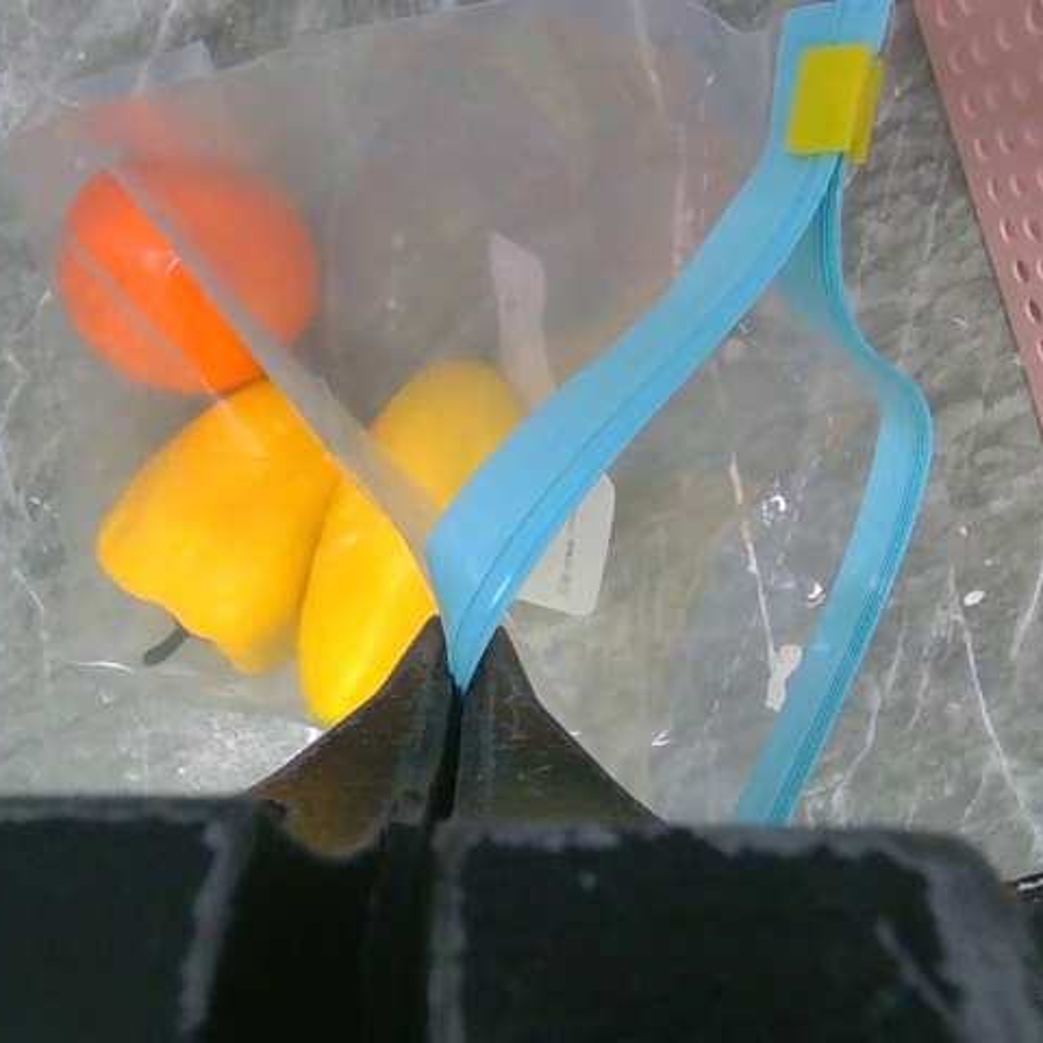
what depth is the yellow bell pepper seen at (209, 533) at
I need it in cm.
About 28.1 centimetres
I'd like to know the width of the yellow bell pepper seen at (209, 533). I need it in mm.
About 58 millimetres
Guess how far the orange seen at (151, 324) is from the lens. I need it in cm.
About 27.2 centimetres
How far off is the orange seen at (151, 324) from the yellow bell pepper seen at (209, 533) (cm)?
About 6.3 centimetres
